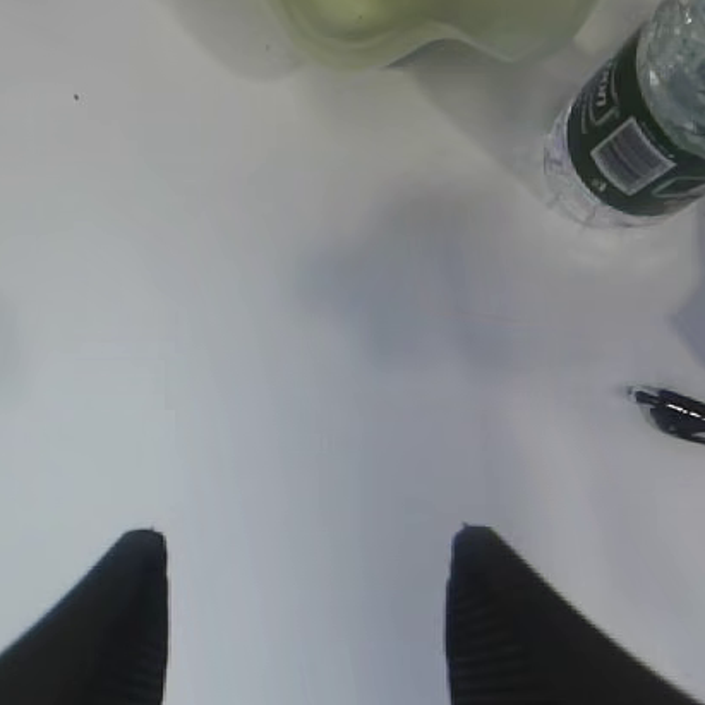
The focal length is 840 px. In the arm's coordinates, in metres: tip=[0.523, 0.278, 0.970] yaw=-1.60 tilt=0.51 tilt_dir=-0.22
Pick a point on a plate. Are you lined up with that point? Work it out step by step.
Plate: at (433, 16)
Going straight down, the gripper lands at: (244, 520)
Offset right in the image ≈ 0.067 m
Offset up in the image ≈ 0.193 m
Image right, in the arm's axes = (cos(yaw), sin(yaw)) = (cos(-1.60), sin(-1.60)) = (-0.029, -1.000)
Image up, in the arm's axes = (-sin(yaw), cos(yaw)) = (1.000, -0.029)
Move = offset right × image right + offset up × image up = 0.067 × (-0.029, -1.000) + 0.193 × (1.000, -0.029) = (0.191, -0.073) m
New position = tip + move = (0.523, 0.278) + (0.191, -0.073) = (0.714, 0.205) m
Distance to move = √(0.191² + (-0.073)²) = 0.204 m
Lined up (within 0.02 m)? 0.204 ≥ 0.02, so no
